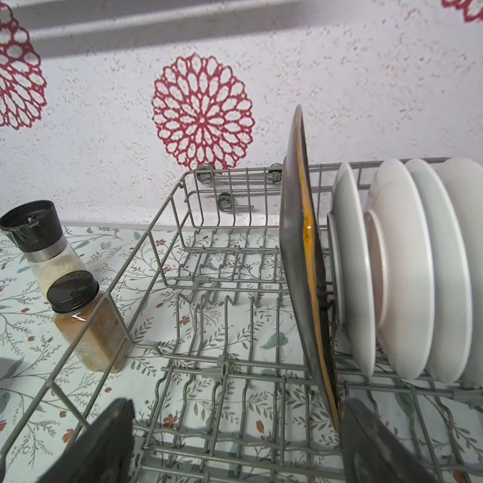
(1) If an object at the centre and the frontmost white plate located at (393, 217) were listed from right to left, would the frontmost white plate located at (393, 217) be listed before or after the centre object? Return JSON.
Solution: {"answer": "before"}
(2) If a hook dragged the pale spice jar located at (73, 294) horizontally until it reached the nearer side edge of the picture, would it move left or right? Return JSON.
Solution: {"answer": "left"}
